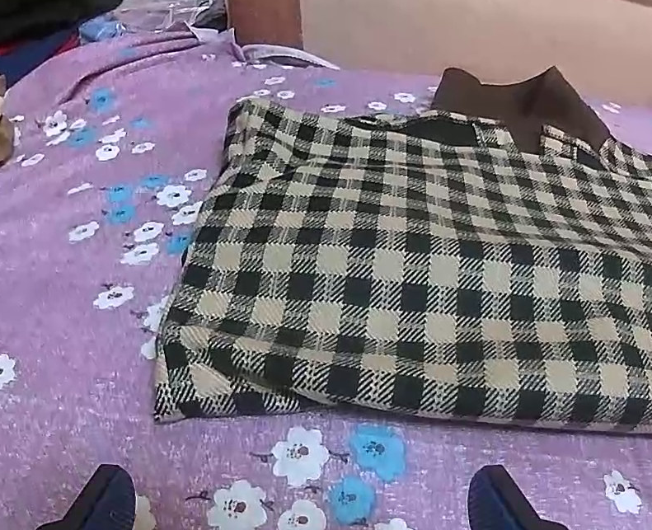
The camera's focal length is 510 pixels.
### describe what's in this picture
A black and beige checked garment with a brown collar lies folded on a purple flowered sheet, with two dark gripper tips at the bottom edge.

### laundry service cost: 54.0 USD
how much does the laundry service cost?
The laundry service costs 54.0 USD.

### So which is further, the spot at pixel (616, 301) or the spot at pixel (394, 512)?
The spot at pixel (616, 301).

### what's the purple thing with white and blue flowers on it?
a floral bedsheet

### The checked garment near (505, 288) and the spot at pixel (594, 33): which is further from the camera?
The spot at pixel (594, 33).

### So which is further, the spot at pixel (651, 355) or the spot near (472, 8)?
The spot near (472, 8).

